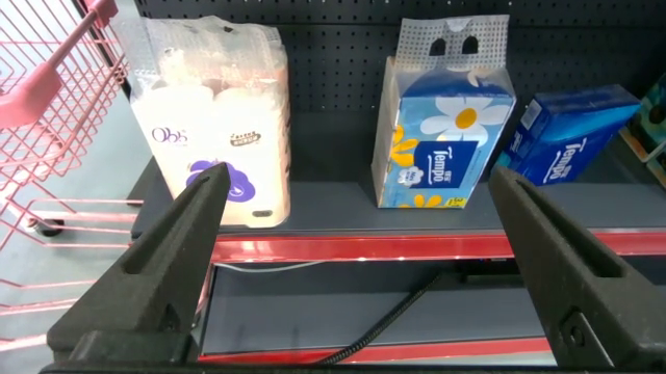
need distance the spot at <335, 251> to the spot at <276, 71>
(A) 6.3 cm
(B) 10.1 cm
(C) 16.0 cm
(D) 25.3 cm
(D)

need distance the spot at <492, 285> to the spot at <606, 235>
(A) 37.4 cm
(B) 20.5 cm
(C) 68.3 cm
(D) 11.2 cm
(A)

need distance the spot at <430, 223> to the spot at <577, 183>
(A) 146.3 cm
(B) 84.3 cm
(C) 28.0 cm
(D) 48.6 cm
(C)

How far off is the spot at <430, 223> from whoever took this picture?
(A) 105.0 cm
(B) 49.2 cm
(B)

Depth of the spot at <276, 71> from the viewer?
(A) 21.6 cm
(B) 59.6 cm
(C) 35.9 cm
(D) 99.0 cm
(C)

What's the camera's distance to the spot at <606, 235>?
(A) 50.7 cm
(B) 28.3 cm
(A)

